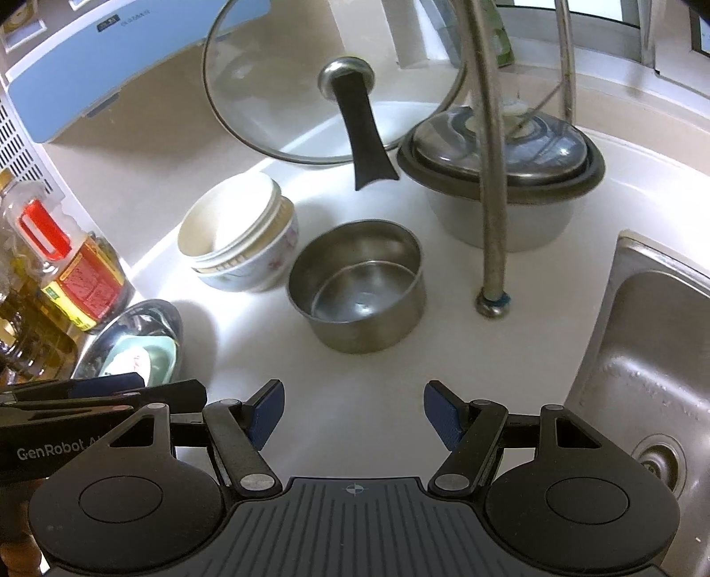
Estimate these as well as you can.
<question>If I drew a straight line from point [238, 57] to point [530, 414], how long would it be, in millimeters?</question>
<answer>I'd say 535 mm.</answer>
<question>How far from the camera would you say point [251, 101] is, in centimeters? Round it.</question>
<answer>I'd estimate 41 cm.</answer>
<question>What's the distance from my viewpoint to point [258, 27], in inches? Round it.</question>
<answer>14 in or so.</answer>
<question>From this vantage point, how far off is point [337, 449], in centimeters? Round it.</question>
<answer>Estimated at 24 cm.</answer>
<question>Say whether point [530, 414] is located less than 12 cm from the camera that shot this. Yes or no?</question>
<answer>no</answer>
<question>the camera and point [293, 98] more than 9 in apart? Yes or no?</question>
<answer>yes</answer>
